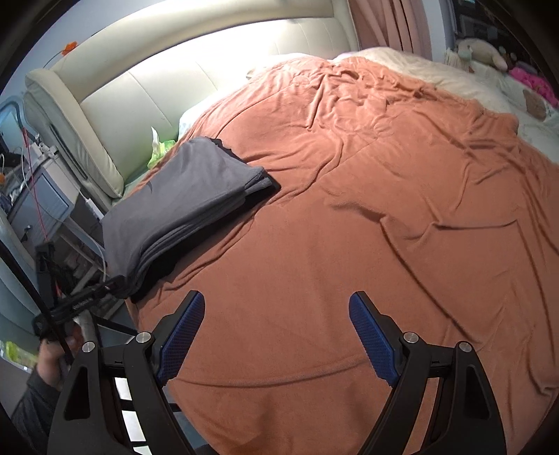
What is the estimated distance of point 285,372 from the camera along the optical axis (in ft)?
0.718

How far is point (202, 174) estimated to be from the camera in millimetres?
352

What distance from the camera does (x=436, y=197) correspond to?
301 millimetres

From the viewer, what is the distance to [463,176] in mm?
306

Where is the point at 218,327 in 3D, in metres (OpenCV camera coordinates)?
(-0.082, 0.132, 0.281)

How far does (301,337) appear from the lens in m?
0.245

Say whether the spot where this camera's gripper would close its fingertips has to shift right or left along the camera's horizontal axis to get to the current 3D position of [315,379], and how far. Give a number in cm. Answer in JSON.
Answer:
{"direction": "right", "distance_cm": 4.1}

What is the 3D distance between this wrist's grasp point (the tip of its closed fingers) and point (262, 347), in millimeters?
161

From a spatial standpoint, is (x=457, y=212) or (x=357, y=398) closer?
(x=357, y=398)

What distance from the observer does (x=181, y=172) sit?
1.212ft

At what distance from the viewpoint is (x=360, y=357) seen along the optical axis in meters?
0.208

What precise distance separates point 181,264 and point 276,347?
8.12 inches

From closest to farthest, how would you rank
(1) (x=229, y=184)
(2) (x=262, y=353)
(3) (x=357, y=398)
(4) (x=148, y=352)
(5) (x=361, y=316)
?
1. (4) (x=148, y=352)
2. (5) (x=361, y=316)
3. (3) (x=357, y=398)
4. (2) (x=262, y=353)
5. (1) (x=229, y=184)

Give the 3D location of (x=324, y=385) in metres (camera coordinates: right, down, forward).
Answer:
(0.051, 0.168, 0.198)

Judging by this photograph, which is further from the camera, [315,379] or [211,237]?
[211,237]

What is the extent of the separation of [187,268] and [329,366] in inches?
10.19

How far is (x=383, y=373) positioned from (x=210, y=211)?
0.299 meters

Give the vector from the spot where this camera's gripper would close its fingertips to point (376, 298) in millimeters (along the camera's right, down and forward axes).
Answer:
(124, 48, 124)

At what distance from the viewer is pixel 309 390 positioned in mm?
198

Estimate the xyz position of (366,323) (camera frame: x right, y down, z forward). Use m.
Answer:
(0.046, 0.047, 0.100)

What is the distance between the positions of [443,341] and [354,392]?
0.430 ft

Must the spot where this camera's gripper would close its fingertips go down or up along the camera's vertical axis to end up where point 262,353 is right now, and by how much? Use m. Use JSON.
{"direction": "down", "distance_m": 0.112}

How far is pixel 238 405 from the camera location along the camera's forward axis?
20.1cm

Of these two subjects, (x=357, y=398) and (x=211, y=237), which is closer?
(x=357, y=398)

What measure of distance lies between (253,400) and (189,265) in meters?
0.230

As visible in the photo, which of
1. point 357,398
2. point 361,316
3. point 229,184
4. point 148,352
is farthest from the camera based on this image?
point 229,184

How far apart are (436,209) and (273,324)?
0.306 m
